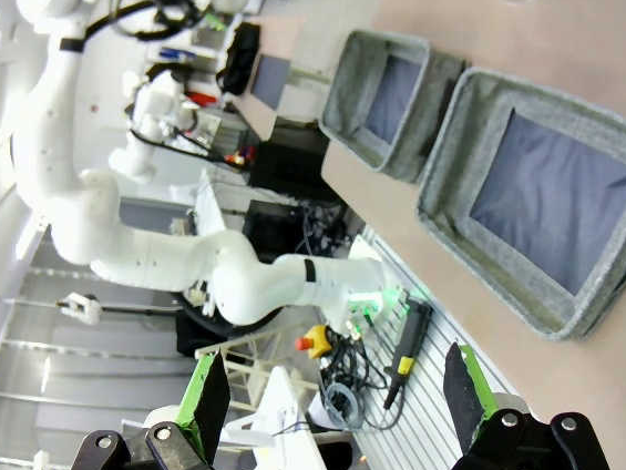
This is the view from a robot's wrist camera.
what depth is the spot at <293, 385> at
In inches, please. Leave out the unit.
44.0
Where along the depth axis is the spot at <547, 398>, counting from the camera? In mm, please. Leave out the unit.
386
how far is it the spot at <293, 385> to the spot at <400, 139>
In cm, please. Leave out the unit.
80.5
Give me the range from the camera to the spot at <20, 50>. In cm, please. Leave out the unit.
262.5
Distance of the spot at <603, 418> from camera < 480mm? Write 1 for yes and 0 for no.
1
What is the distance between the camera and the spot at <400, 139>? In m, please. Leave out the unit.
0.585
